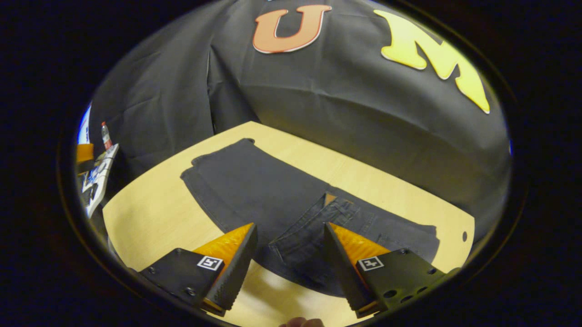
<question>In terms of depth, which comes first from the camera: the spot at x=316, y=148 or the spot at x=177, y=204?</question>
<answer>I'd say the spot at x=177, y=204.</answer>
<question>In terms of depth, which comes first from the camera: the spot at x=171, y=185 or the spot at x=215, y=104?</question>
<answer>I'd say the spot at x=171, y=185.</answer>
<question>In terms of depth, which comes first from the camera: the spot at x=189, y=252 or the spot at x=291, y=268?</question>
<answer>I'd say the spot at x=189, y=252.</answer>
<question>What distance is the spot at x=296, y=195 from the camera at?</question>
<answer>Approximately 27.8 centimetres.</answer>
<question>How far do you reckon the spot at x=291, y=268 is from the spot at x=171, y=185?</question>
<answer>They're about 35.5 centimetres apart.</answer>
<question>What's the 3D distance the spot at x=189, y=252 to the spot at x=177, y=204?</question>
<answer>Roughly 25.3 centimetres in a straight line.</answer>
<question>Please determine how far apart the spot at x=296, y=195 and the spot at x=316, y=148 are.</question>
<answer>About 23.2 centimetres apart.</answer>
